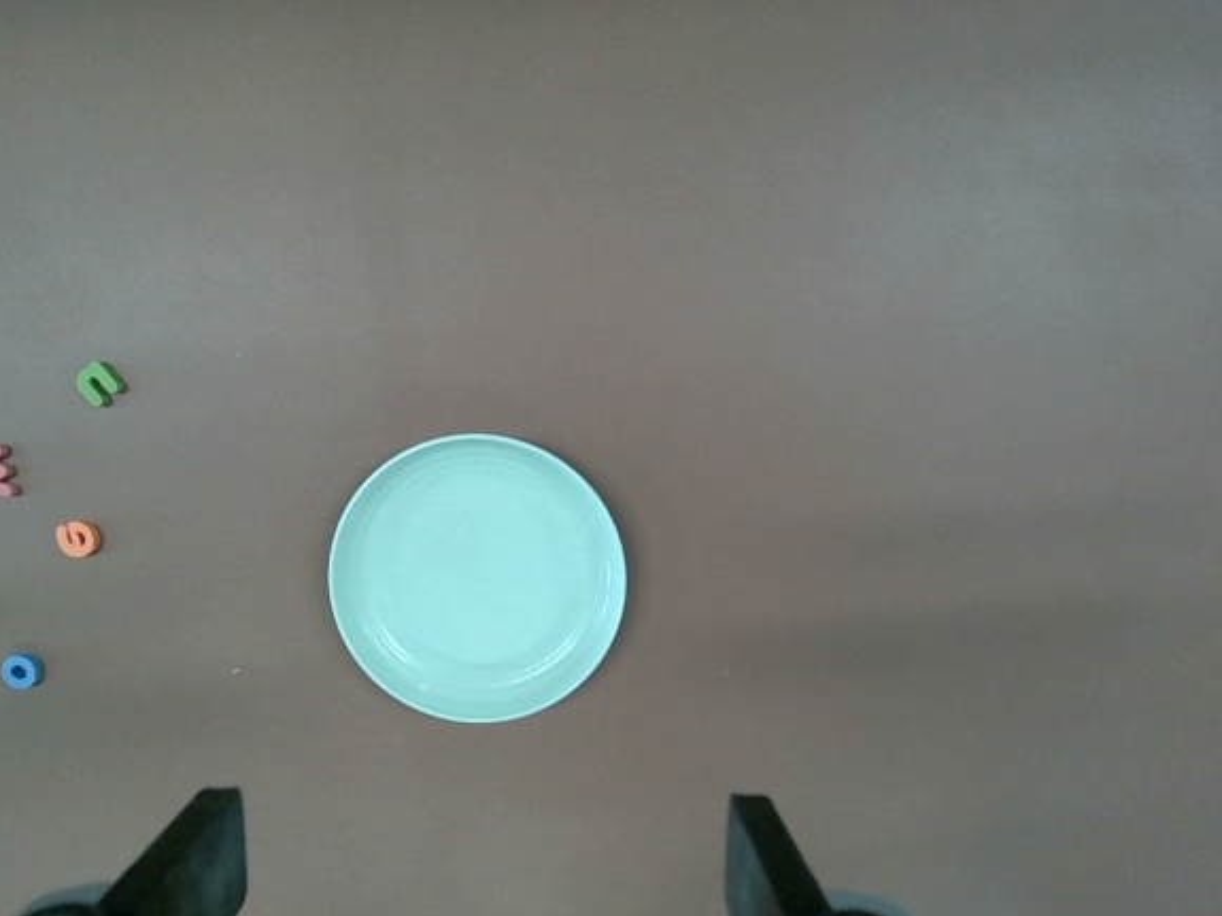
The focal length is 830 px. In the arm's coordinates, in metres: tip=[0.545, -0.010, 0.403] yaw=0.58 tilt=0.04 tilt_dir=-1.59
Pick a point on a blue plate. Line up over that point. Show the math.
Blue plate: at (479, 568)
Where the gripper would land: (539, 513)
Offset right in the image ≈ -0.042 m
Offset up in the image ≈ -0.038 m
Image right, in the arm's axes = (cos(yaw), sin(yaw)) = (cos(0.58), sin(0.58)) = (0.836, 0.548)
Image up, in the arm's axes = (-sin(yaw), cos(yaw)) = (-0.548, 0.836)
Move = offset right · image right + offset up · image up = -0.042 · (0.836, 0.548) + (-0.038) · (-0.548, 0.836) = (-0.014, -0.055) m
Target = tip + move = (0.545, -0.010) + (-0.014, -0.055) = (0.531, -0.065) m
Length of the move = √((-0.014)² + (-0.055)²) = 0.057 m
Lined up before the move (within 0.02 m)? 0.057 ≥ 0.02, so no
